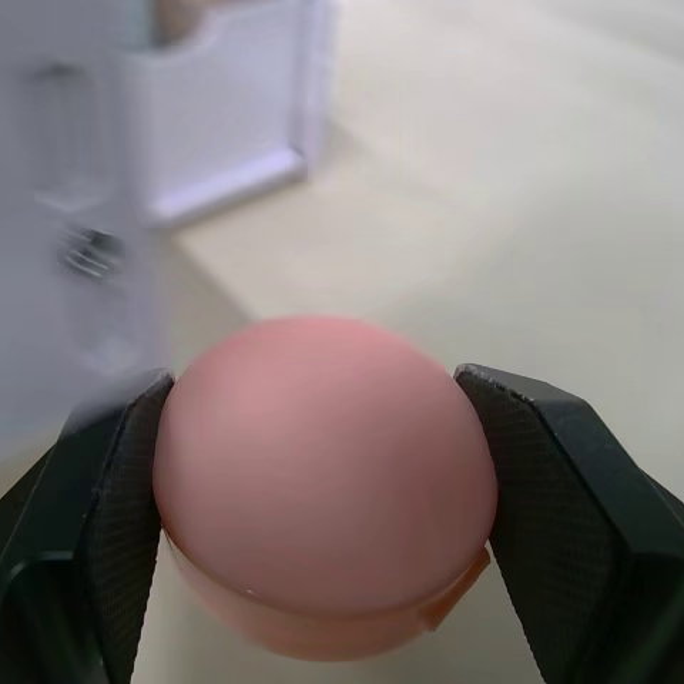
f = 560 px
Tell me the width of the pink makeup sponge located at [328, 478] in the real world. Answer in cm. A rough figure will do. 5 cm
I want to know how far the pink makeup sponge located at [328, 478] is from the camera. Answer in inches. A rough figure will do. 3 in
